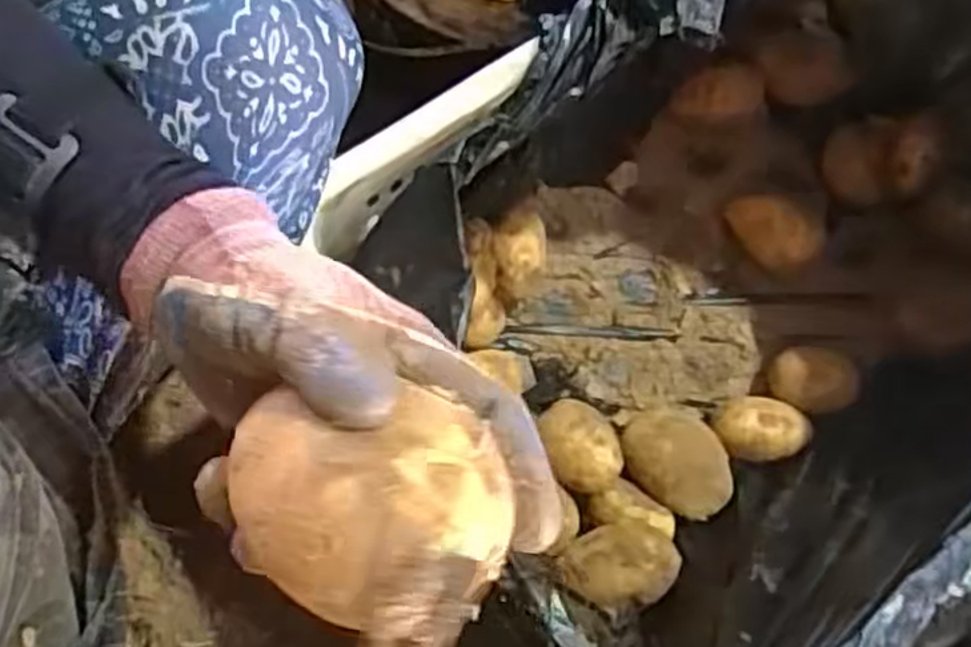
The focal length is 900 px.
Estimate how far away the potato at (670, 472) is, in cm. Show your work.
Endpoints: (625, 464), (731, 464)
Physical size ≈ 8.3 cm
Size in the image = 731 − 625 = 106 px
Depth = focal length × physical size ÷ size in the image = 900 × 8.3 ÷ 106 = 70.5 cm
